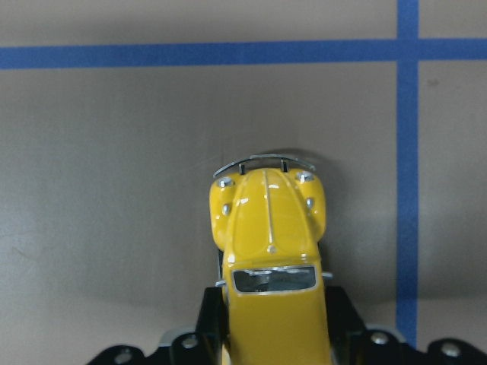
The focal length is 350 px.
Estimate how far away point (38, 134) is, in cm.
16.3
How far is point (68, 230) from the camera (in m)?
0.166
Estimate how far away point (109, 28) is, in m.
0.161
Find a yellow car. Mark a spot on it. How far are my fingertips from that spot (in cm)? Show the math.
Where the fingertips would meet: pixel (272, 310), depth ≈ 16.0 cm
Yellow car: pixel (268, 209), depth ≈ 13.8 cm
Ahead = object depth - fingertip depth = 13.8 - 16.0 = -2.2 cm
Right of the fingertips ≈ -0.3 cm
Down from the fingertips ≈ -4.8 cm
Distance = √(ahead² + right² + down²) = √((-2.2)² + (-0.3)² + (-4.8)²) = 5.3 cm
